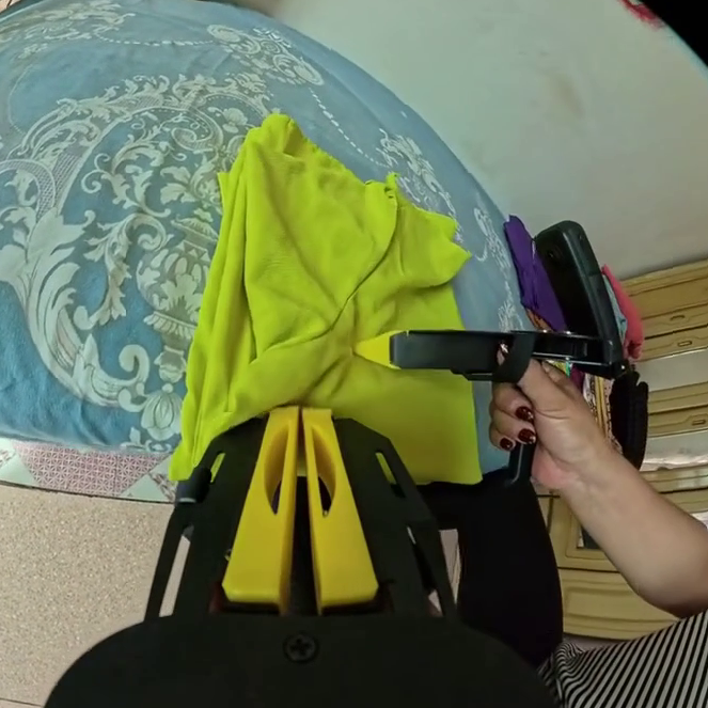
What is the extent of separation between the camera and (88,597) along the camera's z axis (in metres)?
0.515

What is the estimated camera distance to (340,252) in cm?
41.1

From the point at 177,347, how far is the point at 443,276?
1.709 ft

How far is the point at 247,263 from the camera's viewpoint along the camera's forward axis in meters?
0.316

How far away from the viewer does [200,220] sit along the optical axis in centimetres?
34.4

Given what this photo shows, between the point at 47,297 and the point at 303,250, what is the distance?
0.298m

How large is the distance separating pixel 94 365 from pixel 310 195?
35.6cm

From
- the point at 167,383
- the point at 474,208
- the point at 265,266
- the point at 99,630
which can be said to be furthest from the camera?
the point at 474,208

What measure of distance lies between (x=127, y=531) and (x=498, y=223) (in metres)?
2.340

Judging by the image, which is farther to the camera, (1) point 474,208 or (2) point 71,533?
(1) point 474,208

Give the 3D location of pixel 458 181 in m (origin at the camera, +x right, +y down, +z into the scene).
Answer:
(0.513, -0.829, 1.303)

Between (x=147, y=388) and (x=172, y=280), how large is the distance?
0.413ft

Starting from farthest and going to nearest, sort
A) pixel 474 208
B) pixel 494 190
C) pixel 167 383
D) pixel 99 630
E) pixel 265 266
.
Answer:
pixel 494 190, pixel 474 208, pixel 99 630, pixel 265 266, pixel 167 383

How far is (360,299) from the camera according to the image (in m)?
0.415

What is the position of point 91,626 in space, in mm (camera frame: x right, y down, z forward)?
(-919, 934, 467)

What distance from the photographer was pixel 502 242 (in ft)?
5.064

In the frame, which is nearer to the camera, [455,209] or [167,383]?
[167,383]

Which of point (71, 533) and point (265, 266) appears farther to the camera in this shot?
point (71, 533)

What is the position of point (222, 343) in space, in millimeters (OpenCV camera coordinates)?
(-128, -14, 278)

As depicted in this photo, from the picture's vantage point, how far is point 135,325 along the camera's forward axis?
248 mm

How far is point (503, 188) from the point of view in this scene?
1679 mm

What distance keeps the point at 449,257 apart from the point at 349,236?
29.2cm

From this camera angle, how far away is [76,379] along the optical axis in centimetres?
20.0
